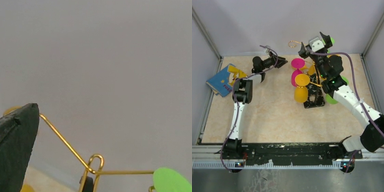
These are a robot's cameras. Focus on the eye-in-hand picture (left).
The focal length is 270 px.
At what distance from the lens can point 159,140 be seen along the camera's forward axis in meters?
0.566

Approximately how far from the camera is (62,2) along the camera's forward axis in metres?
0.498

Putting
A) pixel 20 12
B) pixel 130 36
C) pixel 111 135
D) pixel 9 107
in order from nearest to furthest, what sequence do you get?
pixel 130 36
pixel 20 12
pixel 111 135
pixel 9 107

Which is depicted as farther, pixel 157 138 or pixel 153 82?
pixel 157 138

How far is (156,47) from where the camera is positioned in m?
0.482

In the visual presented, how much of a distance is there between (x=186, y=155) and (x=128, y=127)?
0.449 feet

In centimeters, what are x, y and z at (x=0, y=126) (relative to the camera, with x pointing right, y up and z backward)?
(-3.8, -1.2, -11.3)

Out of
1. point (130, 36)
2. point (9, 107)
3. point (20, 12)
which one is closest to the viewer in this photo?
point (130, 36)

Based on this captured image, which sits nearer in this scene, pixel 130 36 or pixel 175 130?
pixel 130 36

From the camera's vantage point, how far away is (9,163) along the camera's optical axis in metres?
0.119

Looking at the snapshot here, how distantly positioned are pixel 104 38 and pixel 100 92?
0.115m

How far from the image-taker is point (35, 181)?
2.067ft

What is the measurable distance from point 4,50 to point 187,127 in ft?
1.356

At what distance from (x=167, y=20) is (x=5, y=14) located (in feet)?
1.053

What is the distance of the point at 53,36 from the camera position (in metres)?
0.535

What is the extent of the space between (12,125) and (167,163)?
52.1 cm

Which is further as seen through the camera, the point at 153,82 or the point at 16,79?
the point at 16,79

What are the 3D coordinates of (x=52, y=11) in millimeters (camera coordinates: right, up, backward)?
(-83, 163, -512)

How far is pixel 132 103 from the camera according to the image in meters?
0.548

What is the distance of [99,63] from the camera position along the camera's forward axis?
20.92 inches

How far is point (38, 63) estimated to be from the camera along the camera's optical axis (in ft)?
1.873

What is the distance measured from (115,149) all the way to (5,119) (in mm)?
507

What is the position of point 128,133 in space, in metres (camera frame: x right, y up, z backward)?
(0.072, -0.080, -0.581)
